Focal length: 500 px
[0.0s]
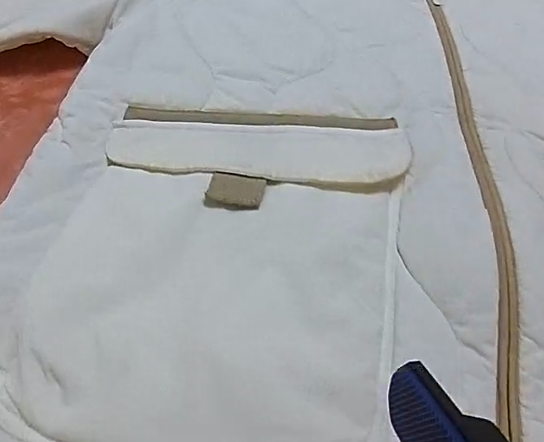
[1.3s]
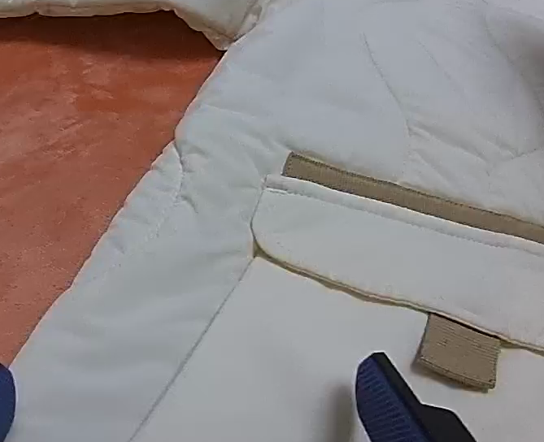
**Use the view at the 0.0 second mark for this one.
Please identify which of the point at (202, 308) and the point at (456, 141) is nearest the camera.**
Between the point at (202, 308) and the point at (456, 141), the one closer to the camera is the point at (202, 308).

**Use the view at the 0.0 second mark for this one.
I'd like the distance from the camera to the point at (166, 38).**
The point at (166, 38) lies at roughly 316 millimeters from the camera.

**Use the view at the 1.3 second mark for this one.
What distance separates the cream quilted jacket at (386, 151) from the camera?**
The distance between the camera and the cream quilted jacket at (386, 151) comes out to 193 millimeters.

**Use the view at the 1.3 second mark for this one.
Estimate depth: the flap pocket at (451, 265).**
Relative to the camera, the flap pocket at (451, 265) sits at a depth of 168 millimeters.

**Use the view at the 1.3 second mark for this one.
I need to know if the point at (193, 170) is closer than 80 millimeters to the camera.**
No.

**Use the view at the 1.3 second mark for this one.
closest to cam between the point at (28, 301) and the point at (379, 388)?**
The nearer to the camera, of the point at (28, 301) and the point at (379, 388), is the point at (379, 388).

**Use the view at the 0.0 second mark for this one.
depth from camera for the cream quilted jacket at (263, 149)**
In camera coordinates, the cream quilted jacket at (263, 149) has a depth of 265 millimeters.

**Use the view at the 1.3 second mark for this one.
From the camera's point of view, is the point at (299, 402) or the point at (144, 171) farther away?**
Between the point at (144, 171) and the point at (299, 402), the more distant from the lens is the point at (144, 171).

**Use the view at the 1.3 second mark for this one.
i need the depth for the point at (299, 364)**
The distance between the camera and the point at (299, 364) comes out to 140 millimeters.

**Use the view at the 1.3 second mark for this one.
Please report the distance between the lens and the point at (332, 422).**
The scene depth at the point at (332, 422) is 131 millimeters.

